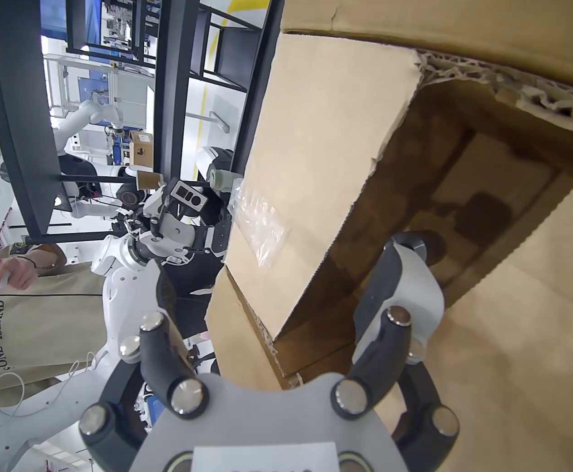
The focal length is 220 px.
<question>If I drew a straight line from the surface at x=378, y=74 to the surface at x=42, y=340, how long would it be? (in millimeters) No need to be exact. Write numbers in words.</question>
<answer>eight hundred forty-seven millimetres</answer>
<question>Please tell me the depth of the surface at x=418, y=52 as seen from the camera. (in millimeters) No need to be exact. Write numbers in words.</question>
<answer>eighty-five millimetres</answer>
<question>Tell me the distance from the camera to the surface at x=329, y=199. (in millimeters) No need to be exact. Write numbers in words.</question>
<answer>one hundred twenty-nine millimetres</answer>
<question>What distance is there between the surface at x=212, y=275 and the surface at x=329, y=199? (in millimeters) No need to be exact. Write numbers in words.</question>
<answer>six hundred ninety-six millimetres</answer>
